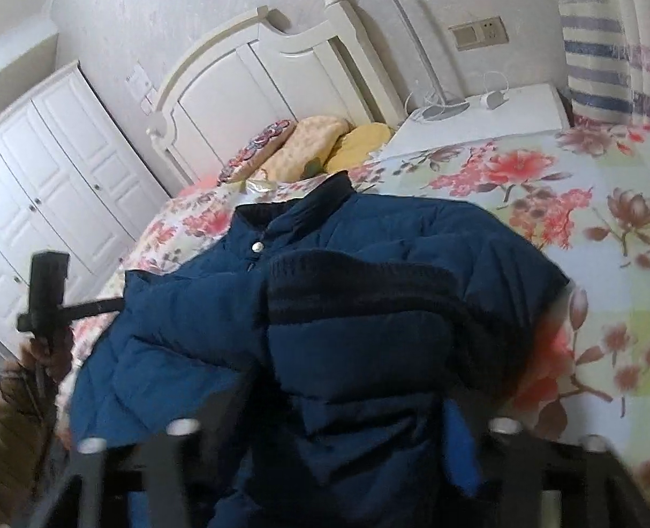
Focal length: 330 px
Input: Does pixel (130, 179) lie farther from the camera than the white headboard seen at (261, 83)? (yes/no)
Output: Yes
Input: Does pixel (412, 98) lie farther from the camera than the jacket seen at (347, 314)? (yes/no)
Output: Yes
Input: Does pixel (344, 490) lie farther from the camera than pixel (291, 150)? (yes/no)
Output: No
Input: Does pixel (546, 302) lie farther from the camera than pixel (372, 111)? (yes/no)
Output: No
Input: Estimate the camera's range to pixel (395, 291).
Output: 4.5 in
